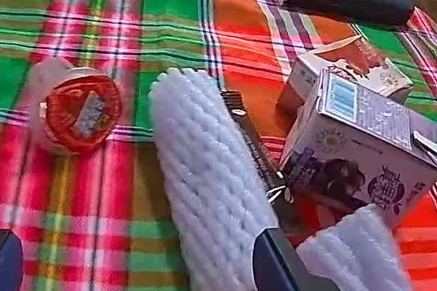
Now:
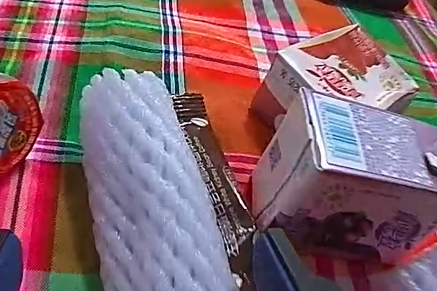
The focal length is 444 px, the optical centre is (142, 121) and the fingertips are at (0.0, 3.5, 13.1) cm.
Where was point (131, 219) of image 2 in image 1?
[195, 173]
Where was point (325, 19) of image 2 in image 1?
[336, 33]
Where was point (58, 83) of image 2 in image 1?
[126, 84]
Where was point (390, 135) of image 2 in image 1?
[383, 111]
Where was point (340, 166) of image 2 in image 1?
[334, 115]
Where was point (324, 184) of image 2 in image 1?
[322, 127]
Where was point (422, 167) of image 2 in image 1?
[406, 137]
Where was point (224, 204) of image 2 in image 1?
[262, 169]
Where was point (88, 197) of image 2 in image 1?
[159, 163]
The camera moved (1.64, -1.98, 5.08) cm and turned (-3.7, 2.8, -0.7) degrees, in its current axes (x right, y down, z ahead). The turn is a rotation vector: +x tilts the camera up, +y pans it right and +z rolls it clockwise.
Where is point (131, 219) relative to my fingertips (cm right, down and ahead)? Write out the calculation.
In image 1: (195, 173)
Lens distortion: small
Without the rotation = (195, 173) rotated by (3.7, -2.8, 0.7) degrees = (172, 144)
Disparity in y = 144 - 219 = -75 px
Pixels from centre = 144 - 121 = 23 px
Depth = (focal length * move down - pixels from centre * move ahead) / disparity = (444 * (-1.98) - 23 * 5.08) / (-75) = (-879.12 - 116.84) / (-75) = -995.96 / (-75) = 13.3 cm
Right of the camera = (x - centre x) * depth / focal length = (131 - 142) * 13.3 / 444 = -0.3 cm
Down from the camera = (y - centre y) * depth / focal length = (219 - 121) * 13.3 / 444 = 2.9 cm
From the fingertips = (right, down, depth) - fingertips = (-0.3, 2.9, 13.3) - (0.0, 3.5, 13.1) = (-0.3, -0.6, 0.2) cm
Would the fingertips close on that exact spot? yes
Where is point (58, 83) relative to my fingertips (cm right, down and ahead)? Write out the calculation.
In image 1: (126, 84)
Lens distortion: small
Without the rotation = (126, 84) rotated by (3.7, -2.8, 0.7) degrees = (105, 54)
Disparity in x = 105 - 58 = 47 px
Pixels from centre = 105 - 142 = -37 px
Depth = (focal length * move right - pixels from centre * move ahead) / disparity = (444 * 1.64 - (-37) * 5.08) / 47 = (728.16 - (-187.96)) / 47 = 916.12 / 47 = 19.5 cm
Right of the camera = (x - centre x) * depth / focal length = (58 - 142) * 19.5 / 444 = -3.7 cm
Down from the camera = (y - centre y) * depth / focal length = (83 - 121) * 19.5 / 444 = -1.7 cm
From the fingertips = (right, down, depth) - fingertips = (-3.7, -1.7, 19.5) - (0.0, 3.5, 13.1) = (-3.7, -5.2, 6.4) cm
Would the fingertips close on that exact spot? no
